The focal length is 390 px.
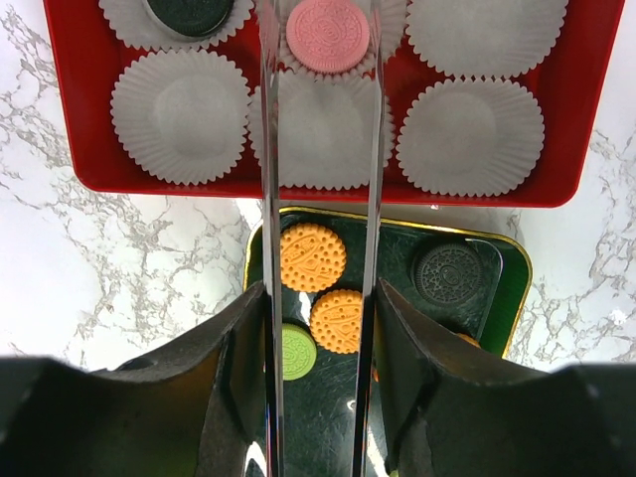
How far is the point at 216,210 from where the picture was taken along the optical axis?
0.257 meters

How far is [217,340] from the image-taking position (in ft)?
0.289

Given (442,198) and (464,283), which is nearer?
(442,198)

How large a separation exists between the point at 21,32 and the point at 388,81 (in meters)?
0.213

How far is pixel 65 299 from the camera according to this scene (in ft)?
0.915

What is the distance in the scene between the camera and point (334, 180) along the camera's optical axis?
8.78 inches

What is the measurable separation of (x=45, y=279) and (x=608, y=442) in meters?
0.329

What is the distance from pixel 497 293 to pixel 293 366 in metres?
0.153

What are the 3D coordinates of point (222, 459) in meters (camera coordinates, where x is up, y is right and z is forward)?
(-0.046, -0.021, 0.080)

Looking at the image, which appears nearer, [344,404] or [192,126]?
[192,126]

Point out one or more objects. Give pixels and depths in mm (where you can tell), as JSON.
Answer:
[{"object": "pink cookie", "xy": [328, 34], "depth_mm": 204}, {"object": "dark cookie", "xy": [189, 11]}, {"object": "red tray", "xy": [69, 119], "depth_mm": 178}]

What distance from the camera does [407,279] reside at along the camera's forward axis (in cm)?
26.8

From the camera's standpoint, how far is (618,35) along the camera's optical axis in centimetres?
22.3

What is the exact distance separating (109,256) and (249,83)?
0.156 meters

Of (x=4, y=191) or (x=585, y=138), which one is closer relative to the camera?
(x=585, y=138)

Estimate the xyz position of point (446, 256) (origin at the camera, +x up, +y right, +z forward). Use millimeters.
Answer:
(-11, 79, 249)

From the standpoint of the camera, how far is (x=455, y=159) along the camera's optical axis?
0.776 ft

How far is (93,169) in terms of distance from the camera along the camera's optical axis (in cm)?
19.5
